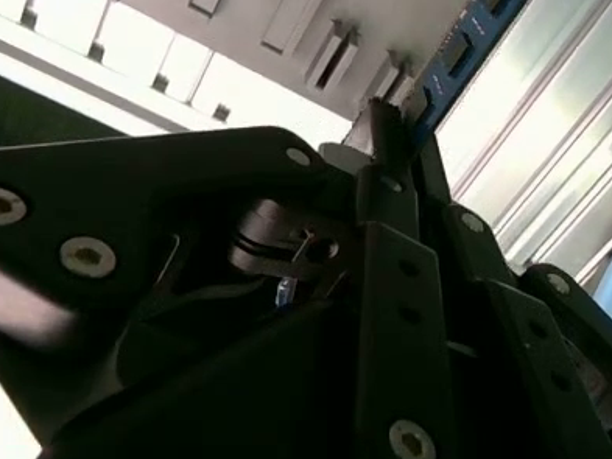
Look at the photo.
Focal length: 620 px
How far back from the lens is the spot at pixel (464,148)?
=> 0.382 meters from the camera.
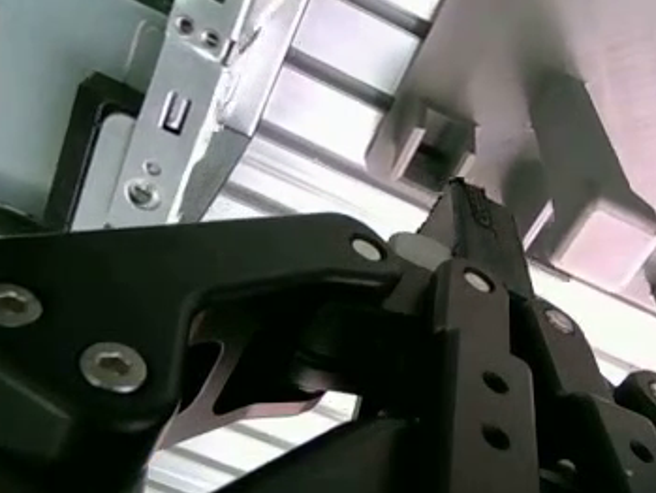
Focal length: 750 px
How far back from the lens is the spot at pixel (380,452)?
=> 0.086 meters from the camera.
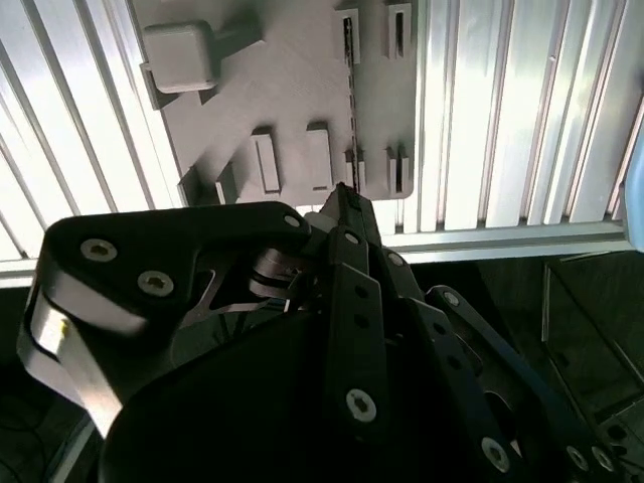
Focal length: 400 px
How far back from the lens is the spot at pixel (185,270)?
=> 0.082 meters from the camera.
